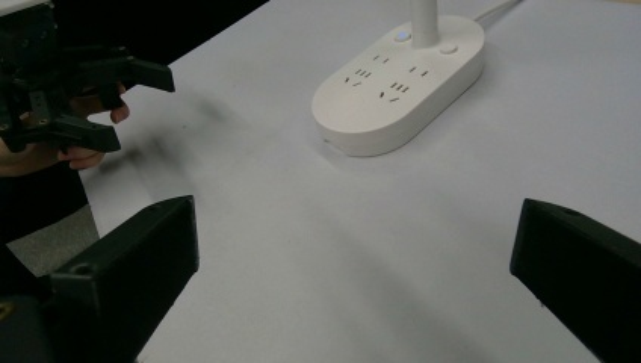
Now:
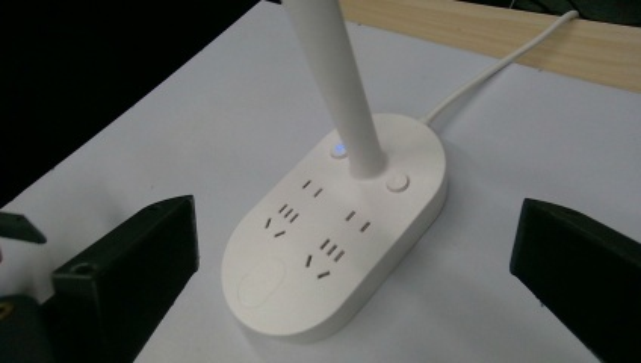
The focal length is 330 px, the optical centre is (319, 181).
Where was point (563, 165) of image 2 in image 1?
[574, 46]
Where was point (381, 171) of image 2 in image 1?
[436, 44]
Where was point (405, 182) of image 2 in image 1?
[455, 47]
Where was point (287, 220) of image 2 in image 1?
[363, 76]
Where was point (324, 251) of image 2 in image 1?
[393, 88]
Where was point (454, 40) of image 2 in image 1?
out of view
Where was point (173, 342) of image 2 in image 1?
[263, 169]
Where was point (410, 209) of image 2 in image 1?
[459, 61]
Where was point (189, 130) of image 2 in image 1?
[264, 50]
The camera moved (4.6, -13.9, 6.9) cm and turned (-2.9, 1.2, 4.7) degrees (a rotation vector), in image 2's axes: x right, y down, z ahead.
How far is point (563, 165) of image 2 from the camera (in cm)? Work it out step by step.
Same point in image 1: (574, 46)
Lens distortion: small
With the camera's turn undone = (574, 46) rotated by (2.9, -1.2, -4.7) degrees = (556, 8)
Parallax in y = 8 − 165 = -157 px
Pixels from centre = 8 − 181 = -173 px
Depth = (focal length × move down − pixels from centre × move ahead) ÷ parallax = (330 × (-13.9) − (-173) × 6.9) ÷ (-157) = (-4587 − (-1193.7)) ÷ (-157) = -3393.3 ÷ (-157) = 21.6 cm
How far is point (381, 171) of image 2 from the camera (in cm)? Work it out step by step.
Same point in image 1: (436, 44)
Lens distortion: small
With the camera's turn undone = (436, 44) rotated by (2.9, -1.2, -4.7) degrees = (418, 16)
Parallax in y = 16 − 171 = -155 px
Pixels from centre = 16 − 181 = -165 px
Depth = (focal length × move down − pixels from centre × move ahead) ÷ parallax = (330 × (-13.9) − (-165) × 6.9) ÷ (-155) = (-4587 − (-1138.5)) ÷ (-155) = -3448.5 ÷ (-155) = 22.2 cm
